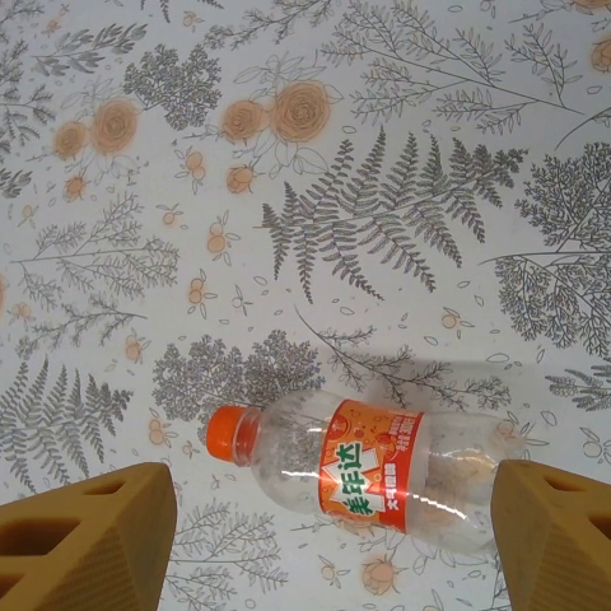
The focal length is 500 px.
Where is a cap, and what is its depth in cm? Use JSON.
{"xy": [223, 425], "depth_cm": 26.6}
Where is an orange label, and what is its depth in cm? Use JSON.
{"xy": [371, 439], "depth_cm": 22.8}
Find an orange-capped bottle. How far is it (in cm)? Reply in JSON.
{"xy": [410, 471], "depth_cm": 21.7}
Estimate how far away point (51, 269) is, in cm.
37.2
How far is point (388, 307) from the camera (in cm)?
28.6
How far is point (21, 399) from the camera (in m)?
0.373
